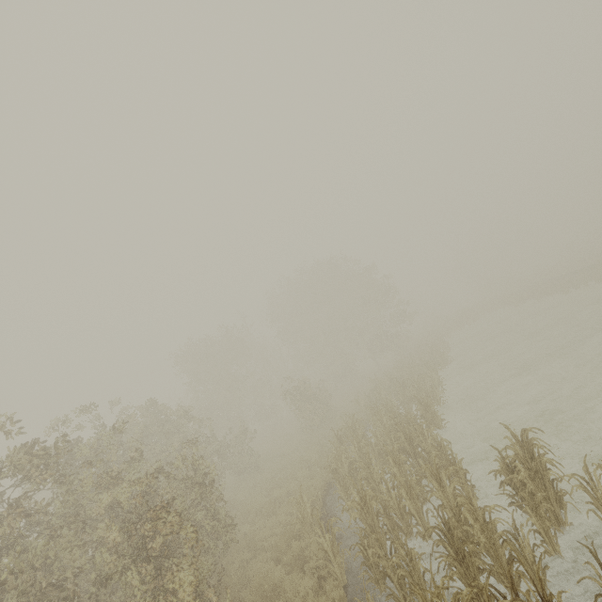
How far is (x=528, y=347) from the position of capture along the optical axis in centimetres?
1988

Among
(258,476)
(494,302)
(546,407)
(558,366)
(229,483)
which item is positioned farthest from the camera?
(494,302)

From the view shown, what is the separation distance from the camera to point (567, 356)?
50.3 feet

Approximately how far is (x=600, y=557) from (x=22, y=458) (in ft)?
39.9

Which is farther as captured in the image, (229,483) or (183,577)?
(229,483)

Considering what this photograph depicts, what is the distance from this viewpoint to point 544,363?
15977mm

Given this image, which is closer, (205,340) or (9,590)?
(9,590)

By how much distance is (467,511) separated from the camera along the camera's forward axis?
6.09m

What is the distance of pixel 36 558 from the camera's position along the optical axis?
6.53 m

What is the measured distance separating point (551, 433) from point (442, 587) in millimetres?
8714

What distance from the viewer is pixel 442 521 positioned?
5781 millimetres

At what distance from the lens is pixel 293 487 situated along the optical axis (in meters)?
12.8

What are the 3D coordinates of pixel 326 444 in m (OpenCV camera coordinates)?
(1.43, 7.94, 16.66)

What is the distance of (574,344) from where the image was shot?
16516 mm

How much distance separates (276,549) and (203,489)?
2.74m

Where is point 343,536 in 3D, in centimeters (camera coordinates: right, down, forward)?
(127, 698, 891)

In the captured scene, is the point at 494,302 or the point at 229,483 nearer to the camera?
the point at 229,483

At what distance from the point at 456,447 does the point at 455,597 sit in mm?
8790

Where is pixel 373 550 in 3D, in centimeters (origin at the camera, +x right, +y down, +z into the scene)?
(153, 523, 630)

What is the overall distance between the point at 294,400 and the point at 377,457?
1041 centimetres

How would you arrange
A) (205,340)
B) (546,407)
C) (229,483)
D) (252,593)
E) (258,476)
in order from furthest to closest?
(205,340) → (229,483) → (258,476) → (546,407) → (252,593)

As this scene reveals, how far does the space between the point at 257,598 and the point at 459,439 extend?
901 cm
